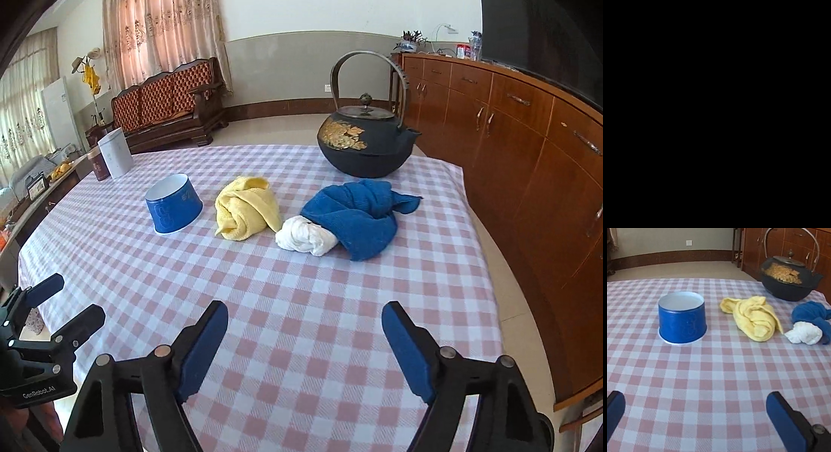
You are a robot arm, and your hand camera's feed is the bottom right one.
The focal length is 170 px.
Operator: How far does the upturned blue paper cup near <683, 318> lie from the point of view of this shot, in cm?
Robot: Depth: 23 centimeters.
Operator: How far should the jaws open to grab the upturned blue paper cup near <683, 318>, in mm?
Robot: About 69 millimeters.
